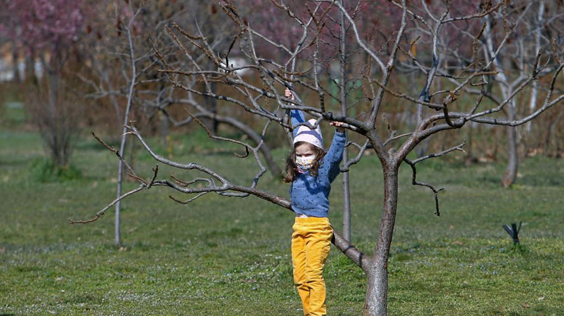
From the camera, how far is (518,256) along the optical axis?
56.2ft

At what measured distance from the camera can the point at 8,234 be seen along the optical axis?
982 inches

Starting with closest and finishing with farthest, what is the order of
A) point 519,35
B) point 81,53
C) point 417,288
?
point 417,288 < point 519,35 < point 81,53

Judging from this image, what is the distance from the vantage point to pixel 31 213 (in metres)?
28.6

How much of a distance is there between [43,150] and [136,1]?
1709 centimetres

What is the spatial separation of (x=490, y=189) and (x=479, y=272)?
15.2 meters

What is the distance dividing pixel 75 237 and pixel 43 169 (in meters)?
11.9

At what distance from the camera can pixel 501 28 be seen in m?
31.7

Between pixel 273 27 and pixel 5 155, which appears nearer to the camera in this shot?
pixel 273 27

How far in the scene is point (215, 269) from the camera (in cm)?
1817

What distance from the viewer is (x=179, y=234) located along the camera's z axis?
80.4ft

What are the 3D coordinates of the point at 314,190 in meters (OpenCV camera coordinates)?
(0.23, 0.23, 11.67)

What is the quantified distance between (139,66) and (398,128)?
1330 centimetres

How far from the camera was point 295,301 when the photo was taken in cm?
1473

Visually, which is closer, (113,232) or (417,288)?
(417,288)

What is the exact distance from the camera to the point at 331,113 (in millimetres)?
9719

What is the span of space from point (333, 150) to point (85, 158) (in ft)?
117

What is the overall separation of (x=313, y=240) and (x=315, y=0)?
87.7 inches

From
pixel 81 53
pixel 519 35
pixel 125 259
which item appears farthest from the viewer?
pixel 81 53

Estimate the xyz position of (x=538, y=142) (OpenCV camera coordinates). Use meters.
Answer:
(6.28, -0.37, 40.00)

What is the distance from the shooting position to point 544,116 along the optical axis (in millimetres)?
38562

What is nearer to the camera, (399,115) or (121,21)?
(121,21)

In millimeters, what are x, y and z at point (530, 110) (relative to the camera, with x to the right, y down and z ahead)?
(6126, -1185, 40375)
